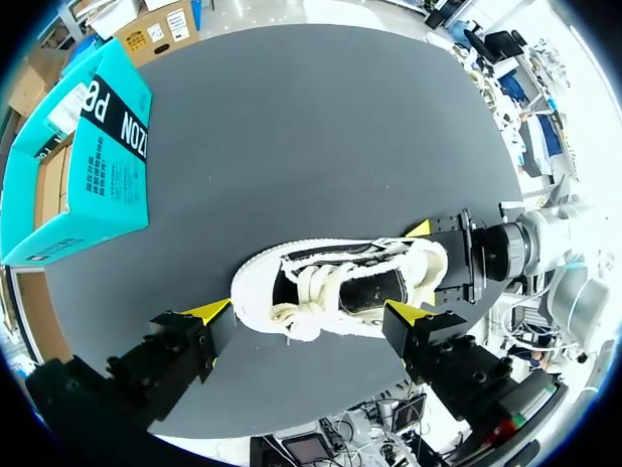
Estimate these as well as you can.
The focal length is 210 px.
> Distance of the shoe at pixel column 338, row 289 from the lens?
A: 17 cm
B: 37 cm
C: 25 cm
A: 17 cm
> Between the surface at column 265, row 69 and the surface at column 372, row 257, which is further from where the shot was taken?
A: the surface at column 265, row 69
B: the surface at column 372, row 257
A: the surface at column 265, row 69
> Give me the direct distance from the shoe at pixel column 338, row 289 to the surface at column 274, row 152.
A: 18 cm
B: 27 cm
A: 18 cm
